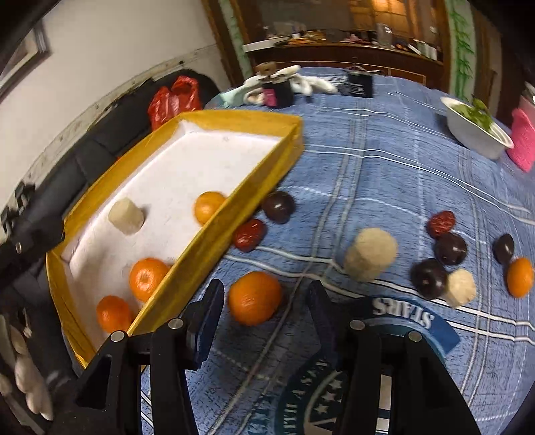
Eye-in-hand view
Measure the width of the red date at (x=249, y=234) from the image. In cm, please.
Maybe 2.1 cm.

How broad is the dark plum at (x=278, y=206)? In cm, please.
That'd be about 2.5 cm.

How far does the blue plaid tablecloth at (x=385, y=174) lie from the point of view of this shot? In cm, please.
I'd say 17.7 cm.

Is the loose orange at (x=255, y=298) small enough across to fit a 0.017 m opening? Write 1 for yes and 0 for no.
0

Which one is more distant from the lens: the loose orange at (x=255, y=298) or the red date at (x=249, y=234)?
Looks like the red date.

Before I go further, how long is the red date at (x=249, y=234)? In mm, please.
Approximately 30 mm.

